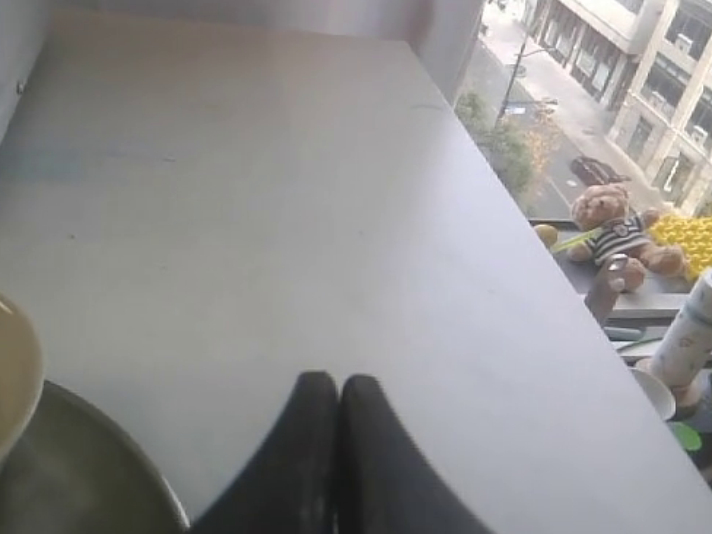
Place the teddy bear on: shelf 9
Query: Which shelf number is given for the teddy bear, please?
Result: Shelf 9
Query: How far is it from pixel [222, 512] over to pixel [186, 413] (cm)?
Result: 26 cm
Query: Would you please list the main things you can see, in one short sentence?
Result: There is a white table, part of a dark round dish, a teddy bear in a striped top, a white bottle, a yellow textured item, and a street with buildings outside.
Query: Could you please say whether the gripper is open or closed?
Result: Closed, or very nearly so
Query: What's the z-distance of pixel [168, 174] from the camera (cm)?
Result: 48 cm
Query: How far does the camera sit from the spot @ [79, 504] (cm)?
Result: 27 cm
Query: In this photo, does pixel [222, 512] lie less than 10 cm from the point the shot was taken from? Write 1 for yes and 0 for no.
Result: 1
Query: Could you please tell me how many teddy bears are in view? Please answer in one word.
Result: One
